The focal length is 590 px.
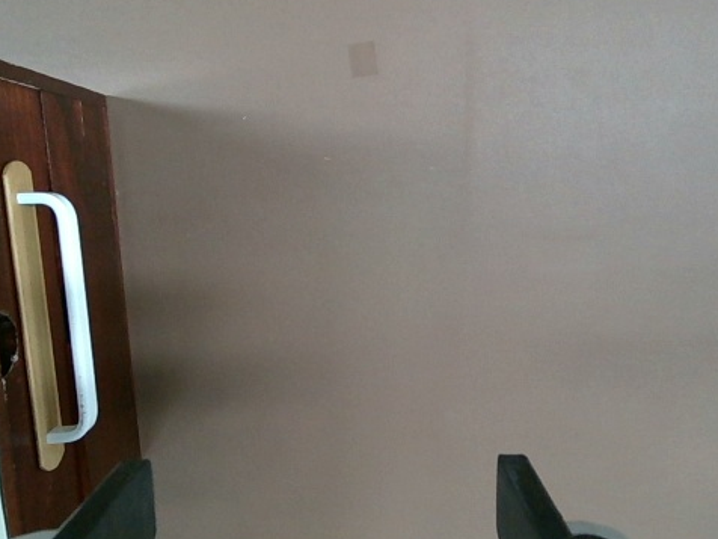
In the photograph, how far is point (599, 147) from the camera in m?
0.523

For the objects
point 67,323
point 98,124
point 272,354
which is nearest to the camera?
point 67,323

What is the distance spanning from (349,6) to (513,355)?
0.351m

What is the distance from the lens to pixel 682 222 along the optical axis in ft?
1.753

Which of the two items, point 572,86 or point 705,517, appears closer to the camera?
point 572,86

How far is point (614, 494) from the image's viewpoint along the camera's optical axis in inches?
22.96

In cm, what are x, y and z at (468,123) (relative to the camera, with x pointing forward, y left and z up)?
(51.9, -9.8, 13.1)

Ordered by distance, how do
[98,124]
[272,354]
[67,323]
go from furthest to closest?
1. [272,354]
2. [98,124]
3. [67,323]

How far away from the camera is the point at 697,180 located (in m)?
0.527

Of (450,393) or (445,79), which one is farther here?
(450,393)

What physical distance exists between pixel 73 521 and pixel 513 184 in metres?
0.473

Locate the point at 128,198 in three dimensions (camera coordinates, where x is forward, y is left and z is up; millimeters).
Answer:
(531, 209, 65)

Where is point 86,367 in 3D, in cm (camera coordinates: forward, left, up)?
(39.7, 18.4, -6.6)

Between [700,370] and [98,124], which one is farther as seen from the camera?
[700,370]

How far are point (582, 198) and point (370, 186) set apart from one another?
19.5 cm

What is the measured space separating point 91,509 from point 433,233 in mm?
440

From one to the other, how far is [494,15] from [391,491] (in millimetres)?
455

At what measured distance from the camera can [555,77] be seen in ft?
1.680

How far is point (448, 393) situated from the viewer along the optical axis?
0.564 m

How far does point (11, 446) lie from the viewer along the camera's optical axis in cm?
36.0

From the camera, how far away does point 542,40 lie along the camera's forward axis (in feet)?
1.661

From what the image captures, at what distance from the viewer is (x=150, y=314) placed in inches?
21.65

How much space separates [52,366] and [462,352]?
34.4cm
